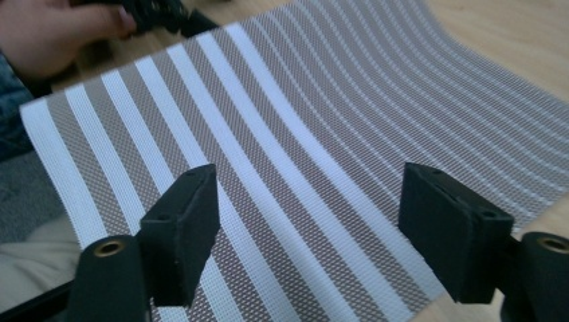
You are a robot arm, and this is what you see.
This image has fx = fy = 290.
Query: Compute the depth difference, the striped mat at pixel <282, 134> minus the point at <363, 286>. Use cm.
Result: Roughly 4.9cm
Query: Compute the depth difference, the point at <363, 175> minus the point at <361, 287>. Use cm.
Result: Roughly 3.3cm
Query: Find the distance between the point at <363, 175> and the striped mat at pixel <282, 134>. Use cm.
Result: Roughly 5.8cm
Query: Determine whether the point at <293, 158> is located at a distance greater than 30cm from the camera.
Result: No
Query: What's the distance from my viewpoint to the point at <265, 102>? Use cm.
Result: Roughly 20.1cm
Query: What's the range from the camera to the point at <192, 133>? Use cm.
Result: Roughly 18.6cm
